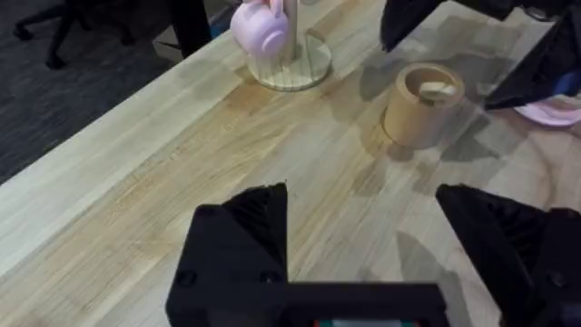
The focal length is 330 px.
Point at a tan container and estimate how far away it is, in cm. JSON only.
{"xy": [434, 103], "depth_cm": 28.0}
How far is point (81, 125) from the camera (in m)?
1.53
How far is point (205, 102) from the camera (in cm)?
36.8
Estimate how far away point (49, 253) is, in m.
0.27
